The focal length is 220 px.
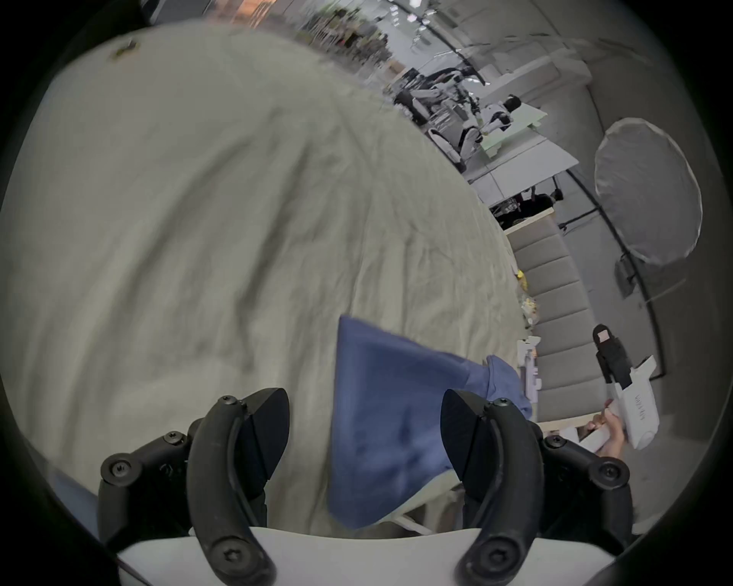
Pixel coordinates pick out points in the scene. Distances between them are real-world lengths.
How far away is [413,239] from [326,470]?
289mm

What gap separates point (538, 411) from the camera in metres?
0.68

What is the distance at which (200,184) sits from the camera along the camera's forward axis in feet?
0.40

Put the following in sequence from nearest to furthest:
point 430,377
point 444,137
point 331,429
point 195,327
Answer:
point 195,327, point 331,429, point 430,377, point 444,137

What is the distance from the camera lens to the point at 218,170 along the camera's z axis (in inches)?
5.36

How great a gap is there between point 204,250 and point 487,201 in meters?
3.27

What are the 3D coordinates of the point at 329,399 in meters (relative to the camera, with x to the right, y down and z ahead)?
(-0.027, 0.078, 0.148)

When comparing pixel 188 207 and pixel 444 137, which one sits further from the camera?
pixel 444 137

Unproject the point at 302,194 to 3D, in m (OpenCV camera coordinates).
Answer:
(-0.062, -0.095, 0.189)

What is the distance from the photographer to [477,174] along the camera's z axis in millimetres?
3013

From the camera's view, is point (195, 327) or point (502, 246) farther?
point (502, 246)

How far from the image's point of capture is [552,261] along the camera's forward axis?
0.89 meters

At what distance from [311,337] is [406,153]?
18.93 inches

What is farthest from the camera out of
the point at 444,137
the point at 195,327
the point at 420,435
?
the point at 444,137

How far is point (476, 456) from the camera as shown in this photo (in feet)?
0.21

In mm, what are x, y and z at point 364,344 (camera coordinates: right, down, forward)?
(-2, 43, 182)

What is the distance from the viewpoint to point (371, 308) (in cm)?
20.2

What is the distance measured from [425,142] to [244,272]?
84.7cm

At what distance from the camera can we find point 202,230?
0.12 metres

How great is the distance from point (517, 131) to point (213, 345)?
443.1 cm

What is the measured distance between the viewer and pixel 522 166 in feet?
7.34

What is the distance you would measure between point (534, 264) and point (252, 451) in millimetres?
1370

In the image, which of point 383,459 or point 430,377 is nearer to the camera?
point 383,459
